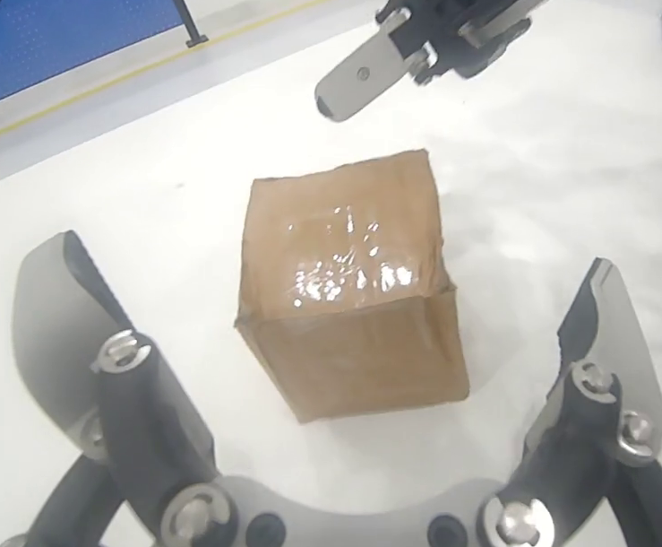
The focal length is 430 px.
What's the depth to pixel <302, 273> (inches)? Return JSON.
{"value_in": 6}

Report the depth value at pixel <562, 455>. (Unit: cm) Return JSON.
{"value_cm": 7}

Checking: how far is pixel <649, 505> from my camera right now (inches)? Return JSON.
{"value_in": 3}

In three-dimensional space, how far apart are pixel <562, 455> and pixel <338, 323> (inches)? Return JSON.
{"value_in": 3}

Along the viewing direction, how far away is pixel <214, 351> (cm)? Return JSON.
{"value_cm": 25}

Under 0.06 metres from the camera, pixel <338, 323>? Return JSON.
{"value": false}

